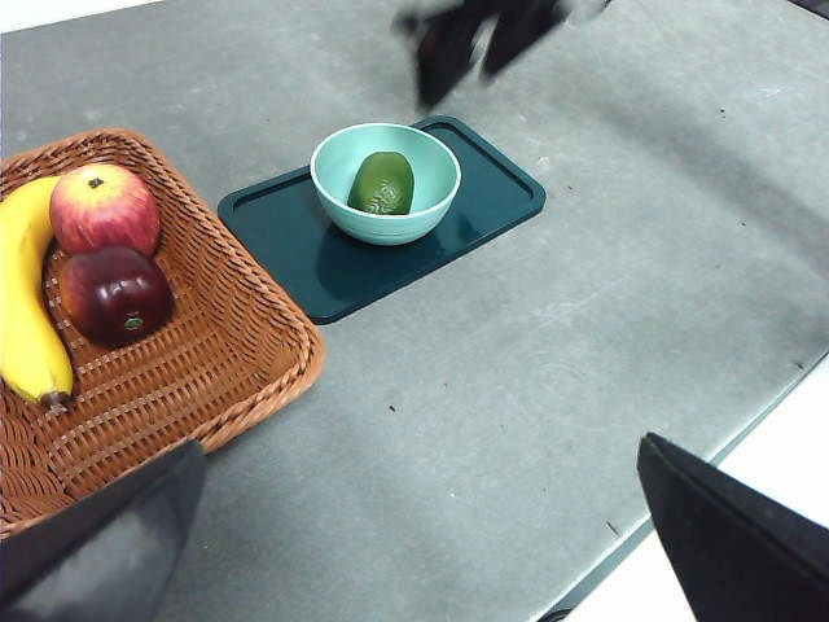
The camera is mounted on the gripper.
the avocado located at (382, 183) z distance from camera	0.47m
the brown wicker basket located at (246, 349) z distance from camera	0.40m
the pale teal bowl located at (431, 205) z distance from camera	0.49m
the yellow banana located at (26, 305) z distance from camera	0.37m
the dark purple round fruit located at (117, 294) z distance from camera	0.37m
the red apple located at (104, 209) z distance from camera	0.39m
